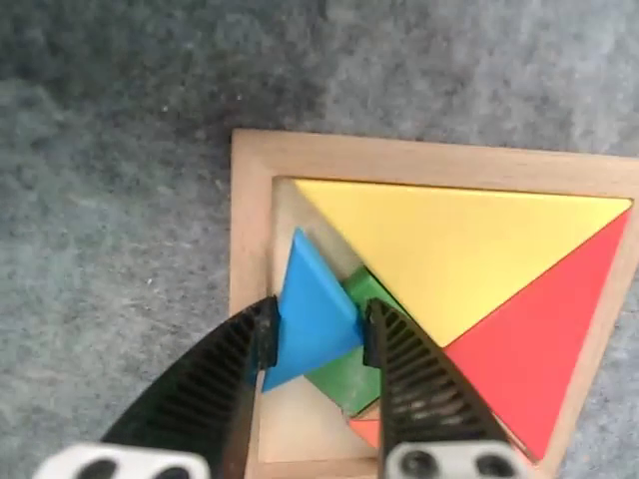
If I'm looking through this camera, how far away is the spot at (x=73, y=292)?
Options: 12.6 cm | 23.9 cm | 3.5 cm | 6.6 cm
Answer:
12.6 cm
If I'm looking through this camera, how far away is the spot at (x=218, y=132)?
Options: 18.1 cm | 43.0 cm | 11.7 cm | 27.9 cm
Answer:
11.7 cm
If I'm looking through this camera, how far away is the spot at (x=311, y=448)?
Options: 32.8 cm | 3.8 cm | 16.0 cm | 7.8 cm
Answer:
16.0 cm
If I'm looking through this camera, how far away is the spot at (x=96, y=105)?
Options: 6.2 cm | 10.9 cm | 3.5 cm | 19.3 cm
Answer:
10.9 cm
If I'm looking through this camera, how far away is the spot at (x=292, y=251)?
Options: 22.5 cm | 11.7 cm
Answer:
11.7 cm
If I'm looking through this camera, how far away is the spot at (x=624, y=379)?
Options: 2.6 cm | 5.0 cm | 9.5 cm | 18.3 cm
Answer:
18.3 cm
